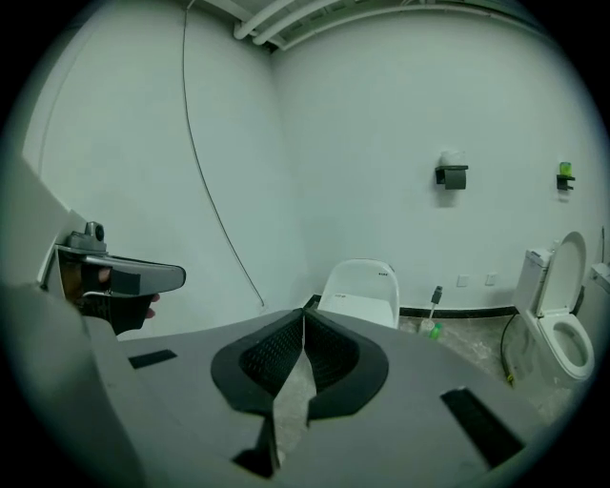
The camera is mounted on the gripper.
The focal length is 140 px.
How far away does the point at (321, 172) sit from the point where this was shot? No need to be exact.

roughly 101 cm

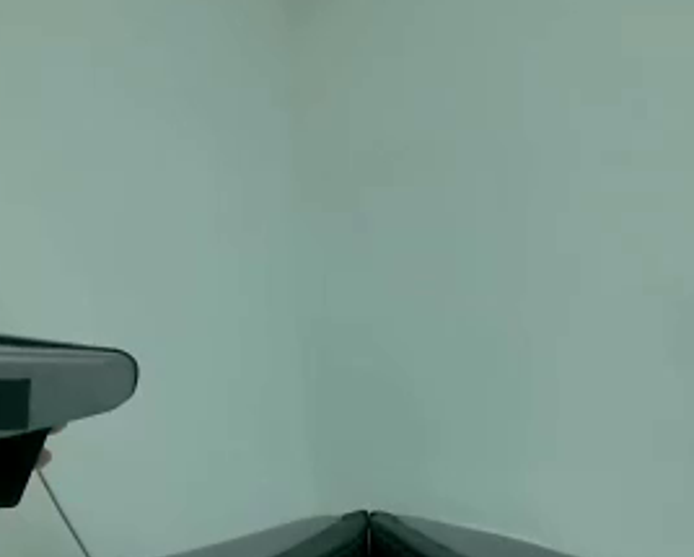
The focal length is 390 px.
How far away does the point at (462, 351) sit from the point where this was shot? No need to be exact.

roughly 80 cm

